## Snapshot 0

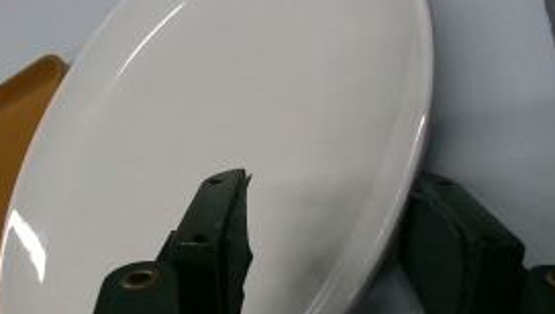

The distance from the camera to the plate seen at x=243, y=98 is 169mm.
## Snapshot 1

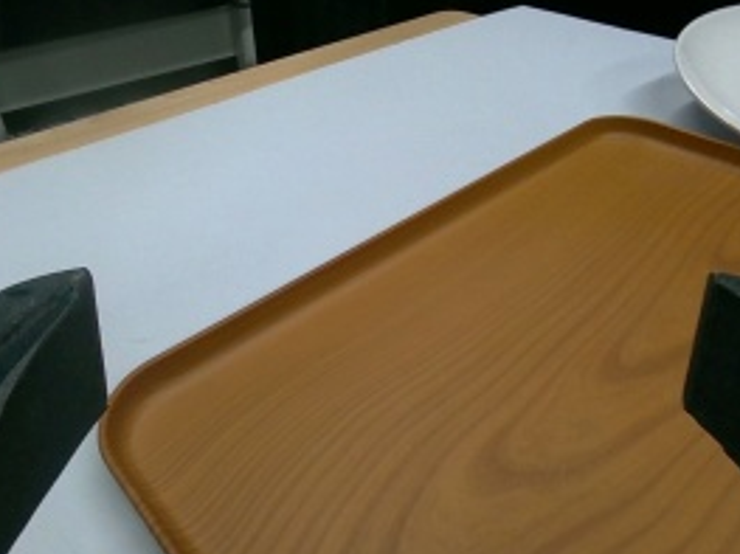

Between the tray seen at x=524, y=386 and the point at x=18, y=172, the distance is 345mm.
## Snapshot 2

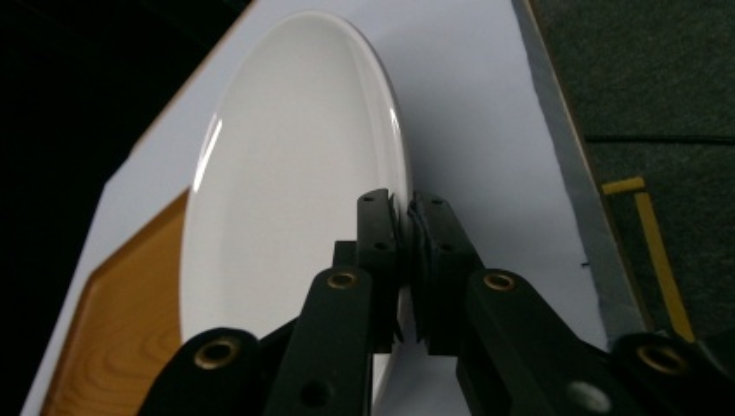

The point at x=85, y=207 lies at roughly 1218mm from the camera.
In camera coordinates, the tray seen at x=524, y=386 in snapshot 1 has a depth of 242mm.
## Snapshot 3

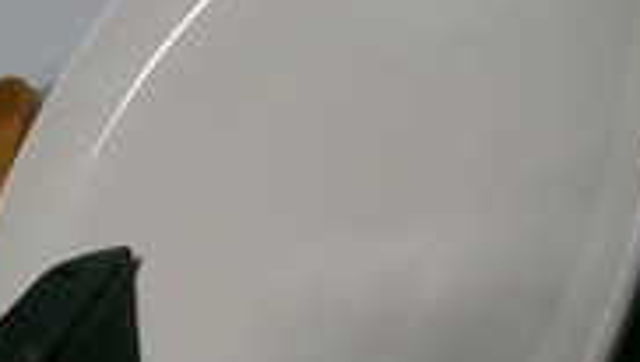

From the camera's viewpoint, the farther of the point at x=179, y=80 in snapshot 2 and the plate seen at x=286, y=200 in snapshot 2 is the point at x=179, y=80 in snapshot 2.
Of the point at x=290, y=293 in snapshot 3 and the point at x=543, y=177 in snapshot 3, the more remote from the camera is the point at x=290, y=293 in snapshot 3.
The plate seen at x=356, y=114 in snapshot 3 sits 154mm from the camera.
